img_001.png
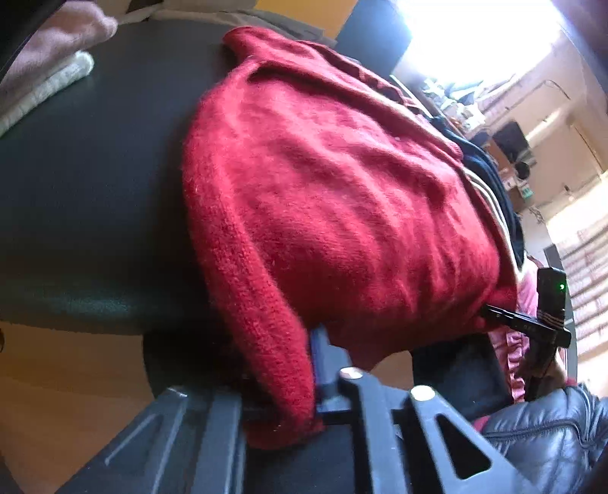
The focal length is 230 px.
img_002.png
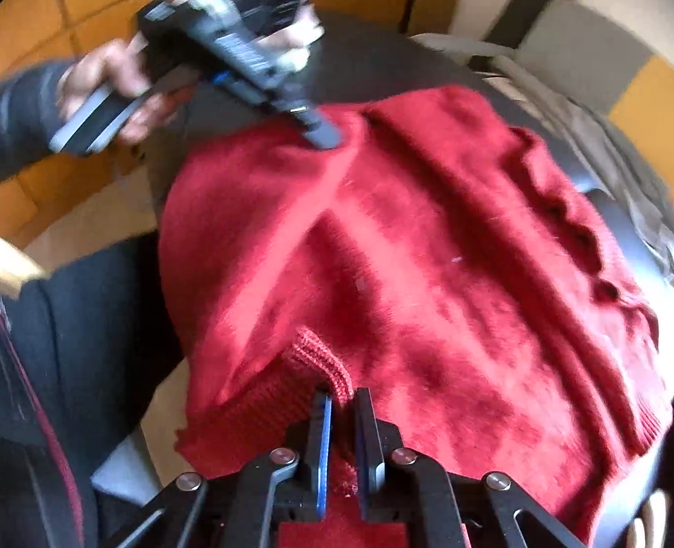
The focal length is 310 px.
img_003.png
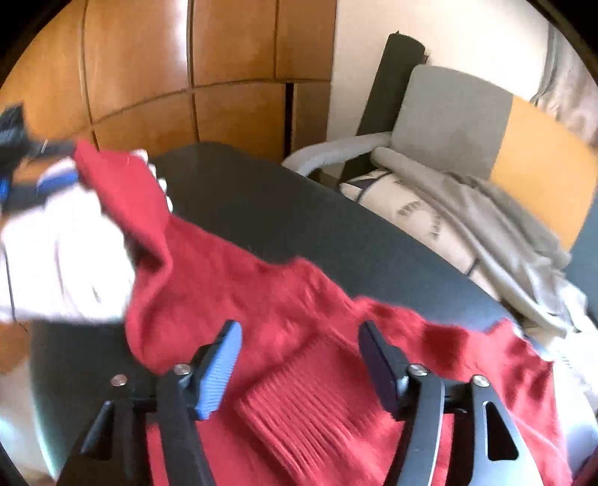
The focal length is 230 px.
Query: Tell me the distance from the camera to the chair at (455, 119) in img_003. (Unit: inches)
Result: About 19.5 inches
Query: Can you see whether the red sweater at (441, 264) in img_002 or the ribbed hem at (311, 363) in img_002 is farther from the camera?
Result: The red sweater
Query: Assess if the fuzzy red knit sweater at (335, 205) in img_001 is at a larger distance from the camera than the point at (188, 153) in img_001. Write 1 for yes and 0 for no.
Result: 1
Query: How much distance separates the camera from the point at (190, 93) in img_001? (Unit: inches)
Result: About 5.5 inches
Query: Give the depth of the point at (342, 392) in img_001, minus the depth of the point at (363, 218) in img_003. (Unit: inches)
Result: -9.1 inches
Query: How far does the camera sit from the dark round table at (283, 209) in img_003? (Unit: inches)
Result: About 12.4 inches
